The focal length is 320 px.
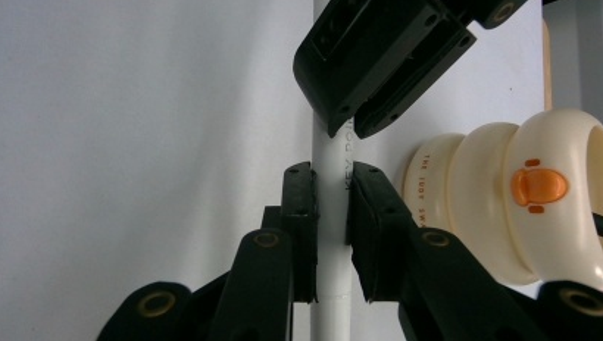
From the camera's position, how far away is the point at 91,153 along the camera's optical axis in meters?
0.121

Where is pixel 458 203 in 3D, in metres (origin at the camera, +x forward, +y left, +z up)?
(0.182, -0.090, -0.019)

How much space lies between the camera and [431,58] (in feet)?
0.253

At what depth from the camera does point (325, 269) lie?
0.088 metres

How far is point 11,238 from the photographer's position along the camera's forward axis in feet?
0.346

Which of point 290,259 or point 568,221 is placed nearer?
point 290,259

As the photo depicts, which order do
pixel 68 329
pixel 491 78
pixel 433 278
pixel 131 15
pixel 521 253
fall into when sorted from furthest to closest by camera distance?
pixel 491 78 → pixel 521 253 → pixel 131 15 → pixel 68 329 → pixel 433 278

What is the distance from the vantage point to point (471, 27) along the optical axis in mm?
321

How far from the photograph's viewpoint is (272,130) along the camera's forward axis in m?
0.170

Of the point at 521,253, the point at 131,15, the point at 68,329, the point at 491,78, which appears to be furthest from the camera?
the point at 491,78

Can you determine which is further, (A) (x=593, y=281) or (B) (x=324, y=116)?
(A) (x=593, y=281)

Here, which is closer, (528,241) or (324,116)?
(324,116)

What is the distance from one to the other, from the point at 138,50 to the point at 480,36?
334 mm

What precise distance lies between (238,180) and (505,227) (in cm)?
13.9

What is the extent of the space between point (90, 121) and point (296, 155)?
0.315 feet

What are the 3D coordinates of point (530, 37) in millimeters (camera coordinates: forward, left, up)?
(419, -303, 177)

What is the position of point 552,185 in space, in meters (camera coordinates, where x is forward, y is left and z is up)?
(0.145, -0.115, -0.007)

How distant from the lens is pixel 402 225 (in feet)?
0.232

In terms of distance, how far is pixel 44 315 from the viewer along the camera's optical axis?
10.8 centimetres

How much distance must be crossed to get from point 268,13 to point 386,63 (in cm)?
13.6

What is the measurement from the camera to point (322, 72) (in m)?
0.071

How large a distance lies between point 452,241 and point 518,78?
1.326 feet

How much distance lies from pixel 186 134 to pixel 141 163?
0.023 metres
